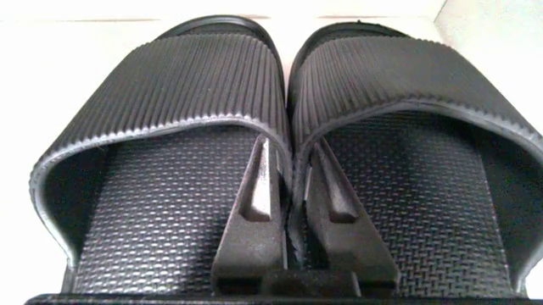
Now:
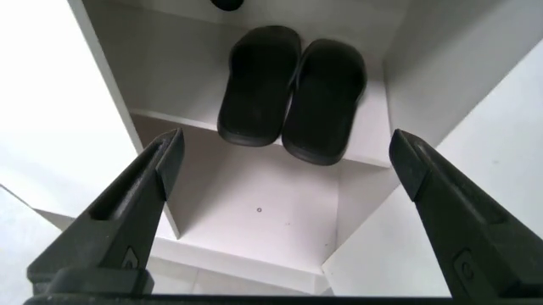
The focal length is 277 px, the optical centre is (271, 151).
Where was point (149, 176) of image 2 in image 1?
on the gripper
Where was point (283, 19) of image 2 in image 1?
out of view
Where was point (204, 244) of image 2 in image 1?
out of view
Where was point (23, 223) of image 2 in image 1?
out of view
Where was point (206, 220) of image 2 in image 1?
out of view
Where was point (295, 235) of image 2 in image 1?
out of view
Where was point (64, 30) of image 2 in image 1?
out of view
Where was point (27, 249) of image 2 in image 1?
out of view
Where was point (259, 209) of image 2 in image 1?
out of view
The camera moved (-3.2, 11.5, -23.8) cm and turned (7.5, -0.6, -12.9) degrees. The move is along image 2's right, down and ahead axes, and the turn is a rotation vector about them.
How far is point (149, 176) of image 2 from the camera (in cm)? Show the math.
In image 1: it moves with the camera, so can't triangulate
Depth ≈ 9.4 cm
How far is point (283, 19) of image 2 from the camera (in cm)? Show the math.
In image 1: out of view, so can't triangulate
Depth ≈ 42.1 cm
